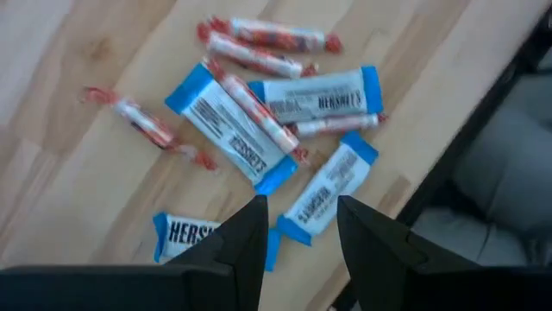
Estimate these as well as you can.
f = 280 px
In the wrist view, how should the gripper be shifted to sit in line with the slim candy stick at (254, 57)?
left by 26 millimetres; up by 55 millimetres

In the direction the gripper is pointing, how far off is the slim candy stick at (254, 57)?
90 millimetres

